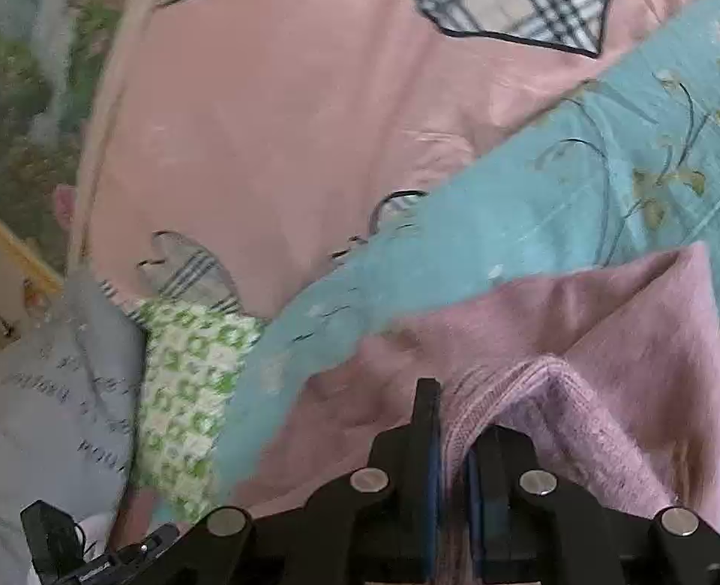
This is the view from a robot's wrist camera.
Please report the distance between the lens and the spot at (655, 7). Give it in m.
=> around 0.254 m
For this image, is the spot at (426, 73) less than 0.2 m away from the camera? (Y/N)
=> N
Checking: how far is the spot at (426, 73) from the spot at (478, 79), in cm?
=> around 4.6 cm
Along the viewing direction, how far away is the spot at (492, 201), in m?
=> around 0.342 m
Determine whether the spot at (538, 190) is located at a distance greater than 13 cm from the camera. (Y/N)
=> Y
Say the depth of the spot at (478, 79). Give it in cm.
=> around 35.7 cm
